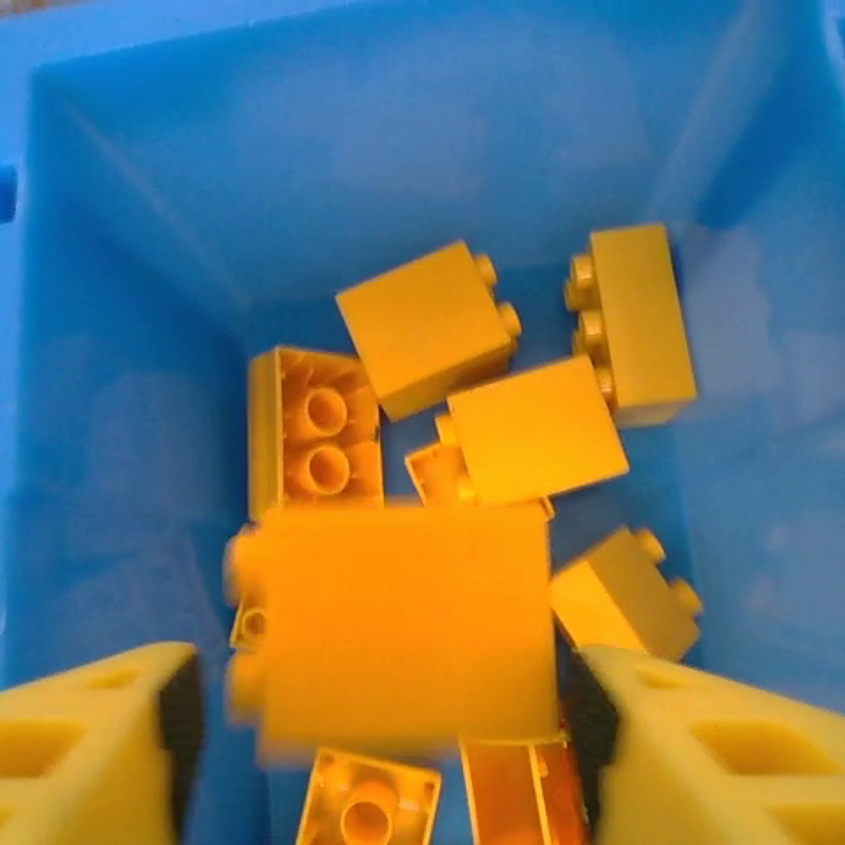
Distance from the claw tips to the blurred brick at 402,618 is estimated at 0.8 cm.
